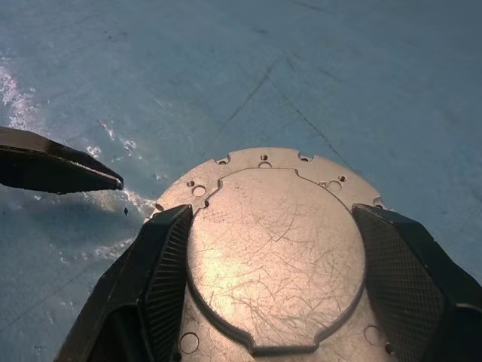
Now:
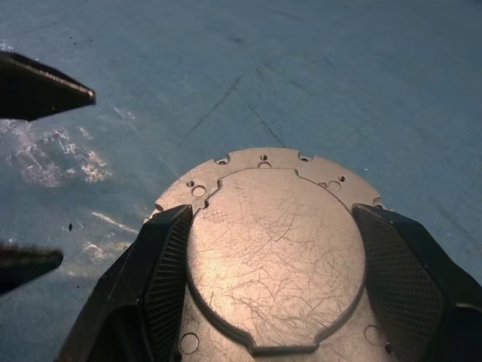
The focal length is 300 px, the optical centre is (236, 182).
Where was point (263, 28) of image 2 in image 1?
[290, 18]
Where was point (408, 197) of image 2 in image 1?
[442, 180]
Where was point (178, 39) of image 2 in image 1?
[208, 31]
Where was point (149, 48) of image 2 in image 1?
[182, 40]
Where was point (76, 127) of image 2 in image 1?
[120, 117]
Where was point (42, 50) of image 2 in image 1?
[79, 44]
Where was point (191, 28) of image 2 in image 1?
[220, 20]
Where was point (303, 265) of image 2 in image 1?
moved
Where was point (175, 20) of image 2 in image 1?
[204, 13]
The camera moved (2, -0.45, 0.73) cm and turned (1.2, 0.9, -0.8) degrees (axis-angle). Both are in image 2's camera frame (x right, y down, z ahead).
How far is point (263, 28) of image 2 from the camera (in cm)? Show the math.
In image 1: (290, 18)
Lens distortion: small
Without the rotation = (290, 18) rotated by (-1.2, -0.9, 0.8) degrees = (287, 27)
Parallax in x = 287 - 263 = 24 px
Pixels from centre = 287 - 236 = 51 px
Depth = (focal length * move right - pixels from centre * move ahead) / parallax = (300 * 2 - 51 * 0.73) / 24 = (600 - 37.23) / 24 = 562.77 / 24 = 23.4 cm
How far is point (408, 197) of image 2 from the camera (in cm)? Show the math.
In image 1: (442, 180)
Lens distortion: small
Without the rotation = (442, 180) rotated by (-1.2, -0.9, 0.8) degrees = (435, 189)
Parallax in x = 435 - 408 = 27 px
Pixels from centre = 435 - 236 = 199 px
Depth = (focal length * move right - pixels from centre * move ahead) / parallax = (300 * 2 - 199 * 0.73) / 27 = (600 - 145.27) / 27 = 454.73 / 27 = 16.8 cm
